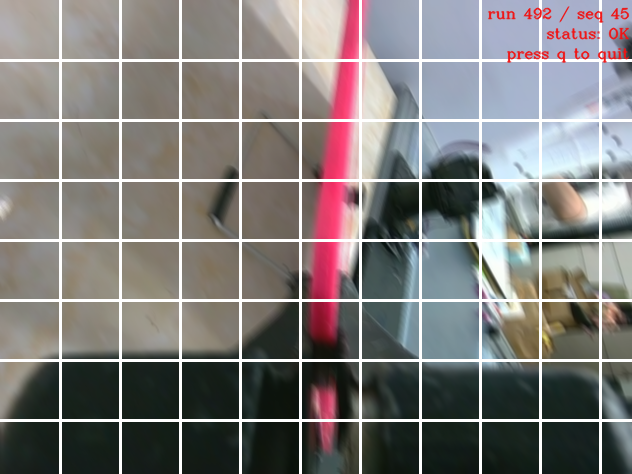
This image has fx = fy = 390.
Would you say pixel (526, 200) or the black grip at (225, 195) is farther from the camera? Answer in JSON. {"result": "pixel (526, 200)"}
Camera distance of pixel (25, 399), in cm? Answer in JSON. {"result_cm": 3.3}
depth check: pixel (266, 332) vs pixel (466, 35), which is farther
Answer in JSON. {"result": "pixel (466, 35)"}
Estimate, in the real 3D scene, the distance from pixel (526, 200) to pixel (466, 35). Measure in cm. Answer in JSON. {"result_cm": 96.6}
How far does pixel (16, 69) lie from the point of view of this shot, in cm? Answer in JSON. {"result_cm": 22.5}
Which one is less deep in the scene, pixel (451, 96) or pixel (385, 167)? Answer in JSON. {"result": "pixel (385, 167)"}
